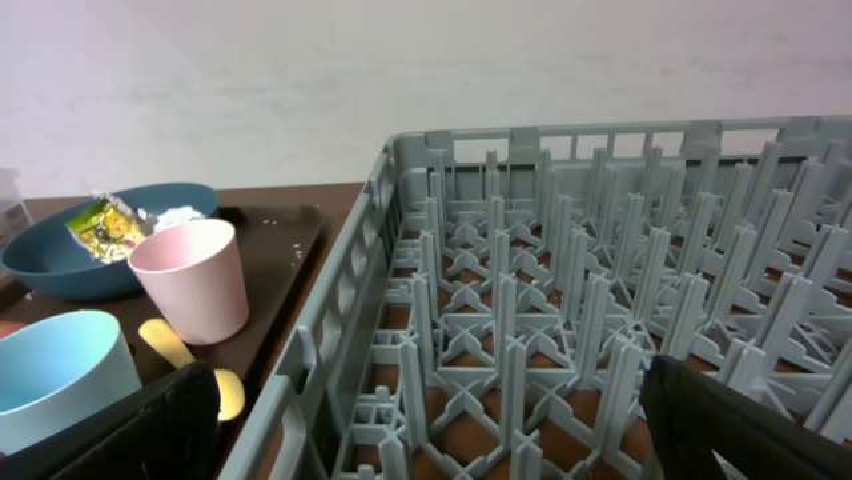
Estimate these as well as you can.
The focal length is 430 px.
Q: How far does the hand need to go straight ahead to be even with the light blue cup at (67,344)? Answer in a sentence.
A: The forward offset of the light blue cup at (67,344) from the gripper's fingertips along the gripper's pointing direction is 5.6 inches.
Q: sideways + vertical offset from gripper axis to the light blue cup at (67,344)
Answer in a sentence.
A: In the gripper frame, pointing the fingers straight at the light blue cup at (67,344) calls for a shift of 8.7 inches to the left and 3.9 inches down.
